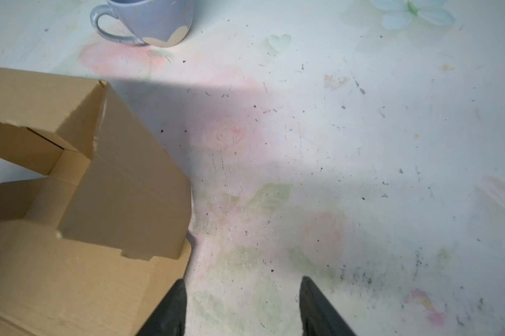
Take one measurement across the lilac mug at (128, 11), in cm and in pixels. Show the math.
Actual size ~ 13.3 cm
Edge pixels: (91, 11), (193, 11)
Size in the image = 193 - 91 = 102 px
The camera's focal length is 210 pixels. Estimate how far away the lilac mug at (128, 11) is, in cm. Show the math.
Distance = focal length * actual size / size in the image = 210 * 13.3 / 102 = 27.4 cm
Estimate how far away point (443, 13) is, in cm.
28.8
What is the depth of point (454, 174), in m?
0.21
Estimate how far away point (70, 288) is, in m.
0.22
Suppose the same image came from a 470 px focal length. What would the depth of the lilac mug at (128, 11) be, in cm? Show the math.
Distance = focal length * actual size / size in the image = 470 * 13.3 / 102 = 61.3 cm
